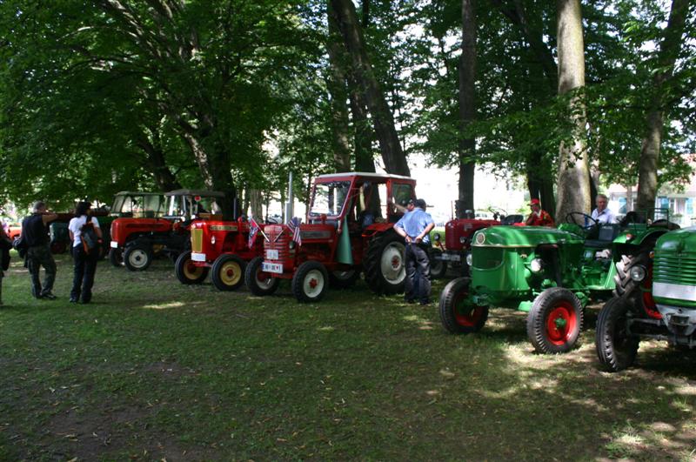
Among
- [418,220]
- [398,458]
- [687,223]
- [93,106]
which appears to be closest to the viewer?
[398,458]

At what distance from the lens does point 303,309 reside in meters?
9.17

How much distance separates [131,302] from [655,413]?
7833 mm

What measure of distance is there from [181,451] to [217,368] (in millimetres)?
1936

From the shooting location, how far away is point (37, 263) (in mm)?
10055

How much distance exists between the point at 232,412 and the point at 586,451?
249 cm

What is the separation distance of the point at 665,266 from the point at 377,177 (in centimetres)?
596

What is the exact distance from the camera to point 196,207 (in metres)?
16.9

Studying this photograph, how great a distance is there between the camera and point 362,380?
5.46 m

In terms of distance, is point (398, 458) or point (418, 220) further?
point (418, 220)

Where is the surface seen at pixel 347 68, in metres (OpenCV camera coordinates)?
(-0.01, -4.17, 15.73)

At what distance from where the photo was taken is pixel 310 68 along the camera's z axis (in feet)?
55.2

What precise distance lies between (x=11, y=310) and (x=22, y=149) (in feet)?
25.4

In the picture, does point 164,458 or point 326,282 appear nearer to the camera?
point 164,458

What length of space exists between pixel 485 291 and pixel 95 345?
14.2 feet

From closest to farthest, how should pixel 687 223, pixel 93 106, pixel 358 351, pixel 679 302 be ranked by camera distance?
pixel 679 302, pixel 358 351, pixel 93 106, pixel 687 223

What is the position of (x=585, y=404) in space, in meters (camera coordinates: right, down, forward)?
(1.85, 1.35, 4.77)

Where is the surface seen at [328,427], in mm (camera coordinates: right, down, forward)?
(-138, 1388, 4328)

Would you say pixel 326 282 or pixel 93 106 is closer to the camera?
pixel 326 282

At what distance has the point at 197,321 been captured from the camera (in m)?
8.21

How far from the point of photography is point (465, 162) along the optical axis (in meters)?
14.2

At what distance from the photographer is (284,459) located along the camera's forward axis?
12.5ft

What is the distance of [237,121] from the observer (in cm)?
1666
